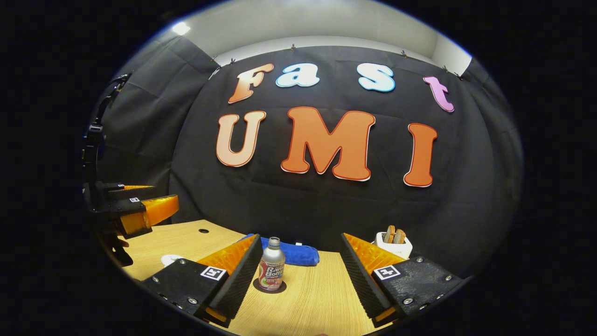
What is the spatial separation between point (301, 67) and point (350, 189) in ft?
2.451

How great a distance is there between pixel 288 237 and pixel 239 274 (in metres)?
0.548

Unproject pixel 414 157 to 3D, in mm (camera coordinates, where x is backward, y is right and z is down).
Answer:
(-433, 425, -63)

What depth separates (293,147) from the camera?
0.555m

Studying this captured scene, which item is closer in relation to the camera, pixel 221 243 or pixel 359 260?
pixel 359 260

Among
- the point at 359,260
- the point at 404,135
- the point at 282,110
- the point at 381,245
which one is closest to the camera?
the point at 359,260

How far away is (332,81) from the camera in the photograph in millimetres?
569

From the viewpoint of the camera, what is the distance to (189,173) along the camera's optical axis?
66.9cm

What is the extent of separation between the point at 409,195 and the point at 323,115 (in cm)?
48.1

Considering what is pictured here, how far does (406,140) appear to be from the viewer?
1.481ft

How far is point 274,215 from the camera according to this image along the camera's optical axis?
0.576 meters

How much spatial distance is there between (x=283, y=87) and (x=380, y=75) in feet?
1.655

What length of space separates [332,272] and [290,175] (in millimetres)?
429

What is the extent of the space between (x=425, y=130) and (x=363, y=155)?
1.037 feet

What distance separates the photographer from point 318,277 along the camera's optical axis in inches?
13.73

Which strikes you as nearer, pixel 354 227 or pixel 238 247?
pixel 238 247

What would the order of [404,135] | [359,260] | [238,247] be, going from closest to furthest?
[359,260], [238,247], [404,135]

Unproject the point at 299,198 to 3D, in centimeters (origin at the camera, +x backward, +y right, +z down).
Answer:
(-55.0, -0.4, 11.1)

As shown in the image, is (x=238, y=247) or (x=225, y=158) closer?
(x=238, y=247)

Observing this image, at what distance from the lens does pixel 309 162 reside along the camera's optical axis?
1.771 feet

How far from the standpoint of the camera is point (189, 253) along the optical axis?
0.320 meters

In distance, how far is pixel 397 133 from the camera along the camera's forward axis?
46.4 centimetres

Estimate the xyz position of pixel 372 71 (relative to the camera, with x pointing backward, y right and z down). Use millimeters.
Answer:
(-534, 376, -592)
